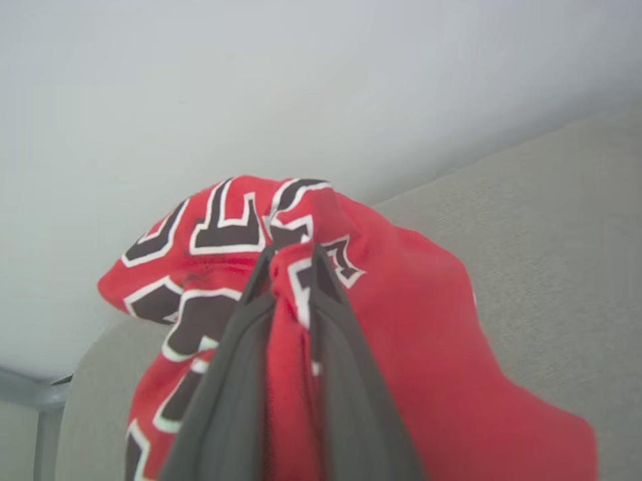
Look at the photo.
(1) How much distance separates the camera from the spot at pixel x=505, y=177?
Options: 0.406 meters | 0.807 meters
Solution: 0.406 meters
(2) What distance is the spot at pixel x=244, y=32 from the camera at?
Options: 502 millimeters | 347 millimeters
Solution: 347 millimeters
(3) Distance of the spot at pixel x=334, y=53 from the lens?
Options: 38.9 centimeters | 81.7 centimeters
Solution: 38.9 centimeters
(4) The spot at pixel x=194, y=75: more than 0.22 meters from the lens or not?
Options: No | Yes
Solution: Yes
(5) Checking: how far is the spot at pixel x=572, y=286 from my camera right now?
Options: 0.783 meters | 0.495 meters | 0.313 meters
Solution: 0.313 meters
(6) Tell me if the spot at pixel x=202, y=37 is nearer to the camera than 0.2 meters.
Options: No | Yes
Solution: No
